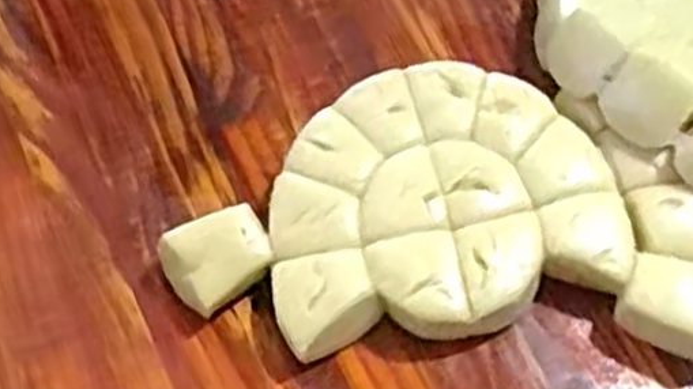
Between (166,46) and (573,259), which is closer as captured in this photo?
(573,259)

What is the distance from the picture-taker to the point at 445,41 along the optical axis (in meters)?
0.703

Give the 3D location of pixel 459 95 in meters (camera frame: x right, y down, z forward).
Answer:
(0.071, -0.062, 0.623)

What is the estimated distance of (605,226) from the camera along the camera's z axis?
580 mm

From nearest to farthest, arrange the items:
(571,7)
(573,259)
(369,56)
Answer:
1. (573,259)
2. (571,7)
3. (369,56)

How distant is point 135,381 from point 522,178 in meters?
0.261

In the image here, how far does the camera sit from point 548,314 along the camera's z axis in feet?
1.936

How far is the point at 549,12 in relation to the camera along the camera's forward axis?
2.136 feet

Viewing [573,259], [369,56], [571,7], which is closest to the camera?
[573,259]

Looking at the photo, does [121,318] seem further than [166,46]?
No

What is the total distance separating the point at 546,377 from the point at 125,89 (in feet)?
1.112

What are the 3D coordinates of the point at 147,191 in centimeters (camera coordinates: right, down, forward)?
(-13.1, -0.2, 64.5)

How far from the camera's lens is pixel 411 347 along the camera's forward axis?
1.925 feet

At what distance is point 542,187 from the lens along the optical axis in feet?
1.957

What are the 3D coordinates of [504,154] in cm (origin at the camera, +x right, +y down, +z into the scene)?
(9.6, -2.4, 60.5)

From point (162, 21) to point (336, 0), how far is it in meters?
0.130

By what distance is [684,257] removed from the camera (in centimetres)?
57.0

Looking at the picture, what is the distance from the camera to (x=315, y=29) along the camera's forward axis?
2.309ft

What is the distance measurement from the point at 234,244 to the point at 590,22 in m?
0.256

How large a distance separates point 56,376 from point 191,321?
0.088m

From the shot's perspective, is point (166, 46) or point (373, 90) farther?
point (166, 46)

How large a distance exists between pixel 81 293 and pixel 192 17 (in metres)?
0.228

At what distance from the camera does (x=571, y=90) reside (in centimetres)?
61.7
